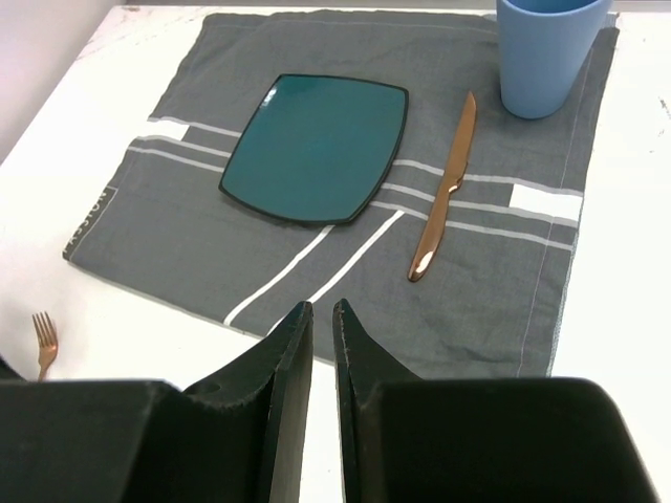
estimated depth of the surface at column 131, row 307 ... 45.2 centimeters
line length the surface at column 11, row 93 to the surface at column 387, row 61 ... 59.1 centimeters
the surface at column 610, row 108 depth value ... 38.4 centimeters
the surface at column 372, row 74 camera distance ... 46.9 centimeters
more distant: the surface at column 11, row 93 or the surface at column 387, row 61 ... the surface at column 11, row 93
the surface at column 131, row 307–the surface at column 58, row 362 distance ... 10.3 centimeters
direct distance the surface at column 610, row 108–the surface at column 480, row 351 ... 26.4 centimeters
